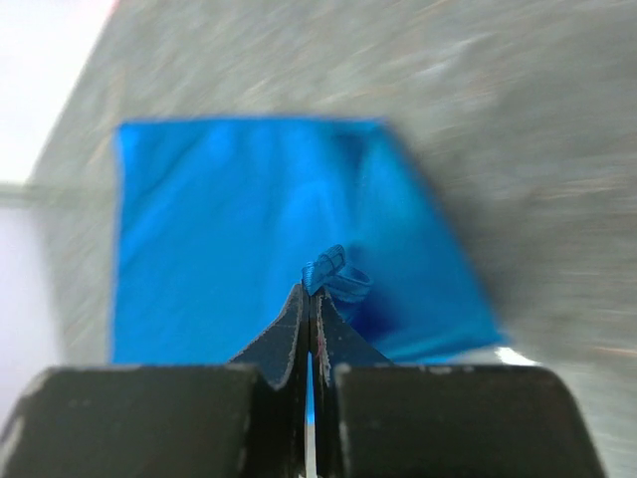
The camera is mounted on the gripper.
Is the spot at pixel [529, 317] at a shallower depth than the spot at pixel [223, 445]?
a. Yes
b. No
b

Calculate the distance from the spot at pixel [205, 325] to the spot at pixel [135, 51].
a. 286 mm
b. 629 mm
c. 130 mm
a

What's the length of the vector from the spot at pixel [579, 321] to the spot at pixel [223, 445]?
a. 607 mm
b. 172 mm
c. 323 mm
b

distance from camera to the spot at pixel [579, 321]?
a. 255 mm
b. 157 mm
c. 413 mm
b

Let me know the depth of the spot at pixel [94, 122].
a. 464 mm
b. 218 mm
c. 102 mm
a

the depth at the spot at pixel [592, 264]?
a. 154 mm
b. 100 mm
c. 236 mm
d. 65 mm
a

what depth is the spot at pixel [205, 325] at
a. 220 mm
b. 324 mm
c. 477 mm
b

